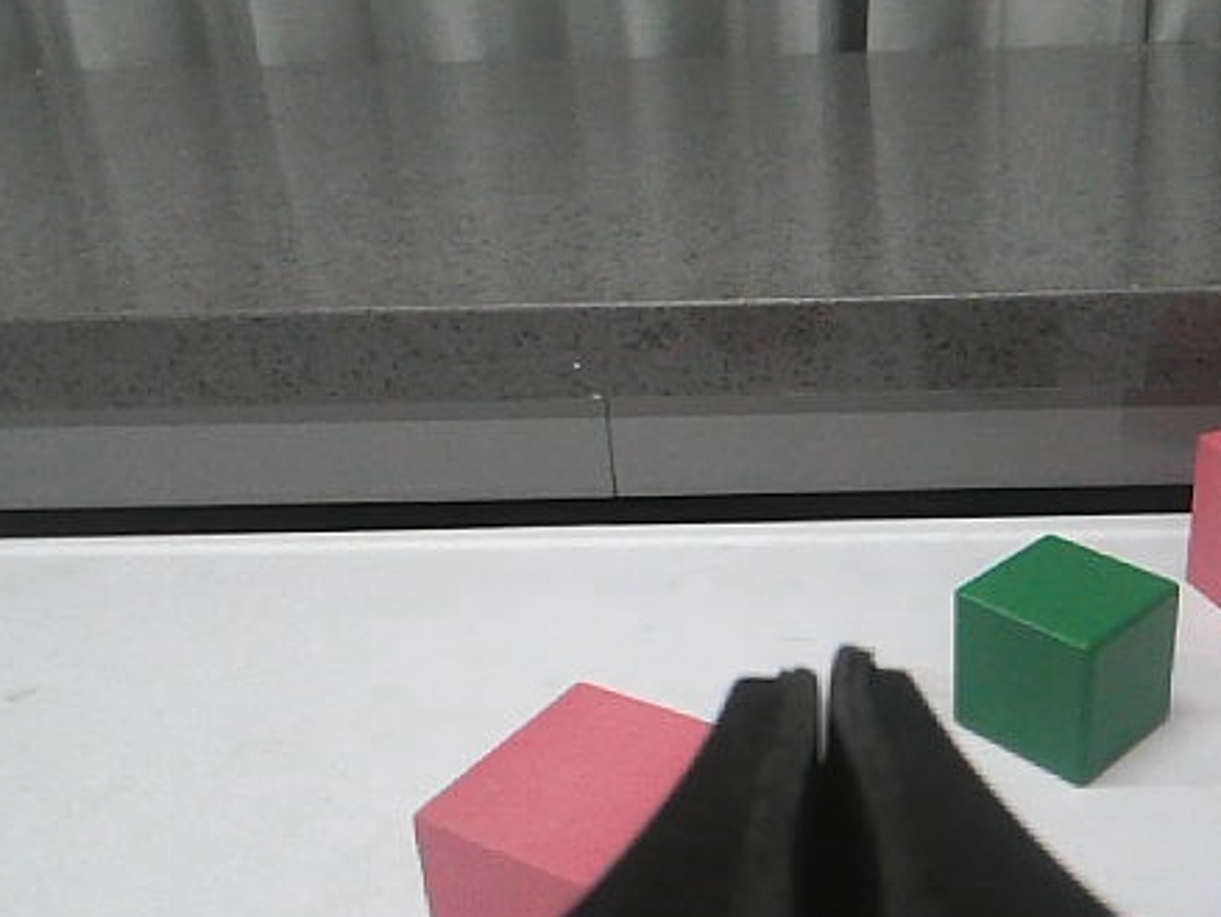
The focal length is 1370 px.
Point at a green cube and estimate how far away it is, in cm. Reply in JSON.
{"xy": [1060, 631], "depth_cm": 39.2}
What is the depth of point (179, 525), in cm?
57.4
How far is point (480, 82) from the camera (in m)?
1.014
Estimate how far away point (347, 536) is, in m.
0.564
